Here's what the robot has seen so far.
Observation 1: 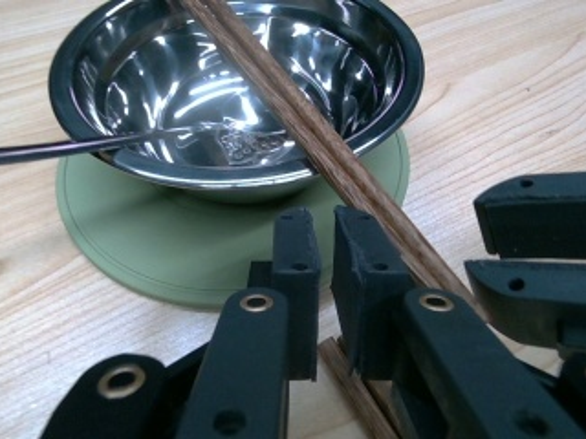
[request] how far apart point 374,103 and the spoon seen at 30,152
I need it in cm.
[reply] 11.5 cm.
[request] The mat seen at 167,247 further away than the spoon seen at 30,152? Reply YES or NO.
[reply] YES.
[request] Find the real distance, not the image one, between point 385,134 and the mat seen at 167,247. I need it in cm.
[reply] 9.1 cm.
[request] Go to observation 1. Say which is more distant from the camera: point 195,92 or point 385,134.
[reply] Point 195,92.
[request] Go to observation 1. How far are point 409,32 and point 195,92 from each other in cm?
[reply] 9.9 cm.
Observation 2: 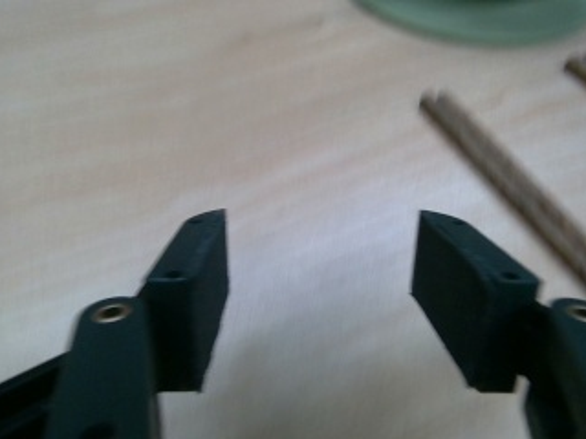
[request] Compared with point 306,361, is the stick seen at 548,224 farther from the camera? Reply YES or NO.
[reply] YES.
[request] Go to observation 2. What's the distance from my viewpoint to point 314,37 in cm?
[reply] 21.3 cm.
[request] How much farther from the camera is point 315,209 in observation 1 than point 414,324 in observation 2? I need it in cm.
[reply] 3.9 cm.
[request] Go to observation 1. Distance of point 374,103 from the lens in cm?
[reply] 15.3 cm.
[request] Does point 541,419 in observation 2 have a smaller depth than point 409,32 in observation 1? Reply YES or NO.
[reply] YES.
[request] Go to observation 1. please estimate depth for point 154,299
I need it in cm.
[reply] 14.5 cm.
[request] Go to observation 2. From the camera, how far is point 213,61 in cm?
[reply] 20.0 cm.
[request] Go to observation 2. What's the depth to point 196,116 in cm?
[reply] 17.7 cm.
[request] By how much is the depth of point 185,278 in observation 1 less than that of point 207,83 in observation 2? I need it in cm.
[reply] 4.3 cm.
